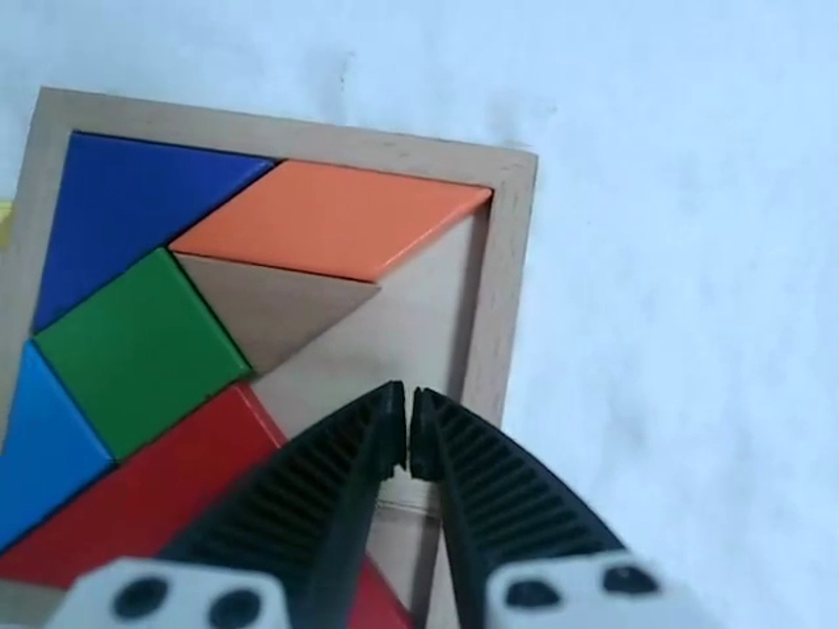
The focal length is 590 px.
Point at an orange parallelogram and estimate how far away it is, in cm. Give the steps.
Location: (333, 223)
Endpoints: (323, 274), (338, 166)
Size in pixels = √((338 − 323)² + (274 − 166)²) = 109 px
True size ≈ 2.8 cm
Depth = focal length × true size ÷ size in pixels = 590 × 2.8 ÷ 109 = 15.2 cm
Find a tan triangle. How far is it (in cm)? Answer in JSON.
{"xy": [269, 308], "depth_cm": 14.5}
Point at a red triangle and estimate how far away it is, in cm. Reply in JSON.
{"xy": [169, 497], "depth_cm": 13.4}
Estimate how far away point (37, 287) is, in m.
0.14
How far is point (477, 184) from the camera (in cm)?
15.0
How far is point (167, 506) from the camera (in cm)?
13.3
